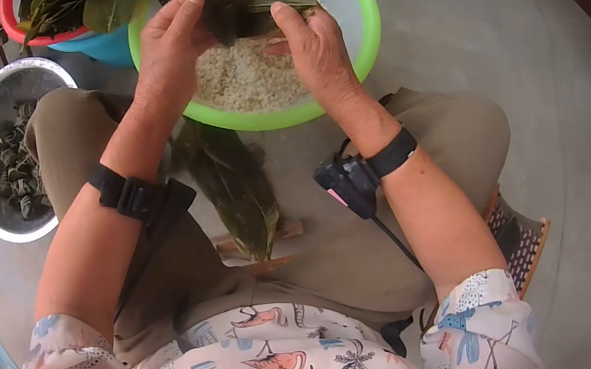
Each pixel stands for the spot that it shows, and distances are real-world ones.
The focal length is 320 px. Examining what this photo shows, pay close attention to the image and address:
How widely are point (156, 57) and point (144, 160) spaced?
9.7 centimetres

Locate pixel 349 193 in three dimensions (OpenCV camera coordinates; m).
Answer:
(0.052, 0.008, 0.307)

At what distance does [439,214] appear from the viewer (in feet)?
0.90

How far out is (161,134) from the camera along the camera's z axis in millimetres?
276

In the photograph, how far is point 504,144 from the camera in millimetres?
314

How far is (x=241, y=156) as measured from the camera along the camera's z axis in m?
0.76

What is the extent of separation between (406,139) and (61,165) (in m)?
0.34

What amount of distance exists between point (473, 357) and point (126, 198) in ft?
1.09

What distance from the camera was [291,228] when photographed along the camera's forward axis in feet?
2.55

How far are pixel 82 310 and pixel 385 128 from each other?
0.31 meters

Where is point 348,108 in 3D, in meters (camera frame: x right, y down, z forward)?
(0.048, -0.068, 0.278)

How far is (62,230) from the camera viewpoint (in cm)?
22.9

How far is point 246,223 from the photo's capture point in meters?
0.78

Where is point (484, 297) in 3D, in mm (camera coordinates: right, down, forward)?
(178, 99, 245)

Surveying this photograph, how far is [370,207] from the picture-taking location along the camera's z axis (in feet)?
1.02

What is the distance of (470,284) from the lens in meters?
0.27

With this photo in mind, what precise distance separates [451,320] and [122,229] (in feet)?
1.00
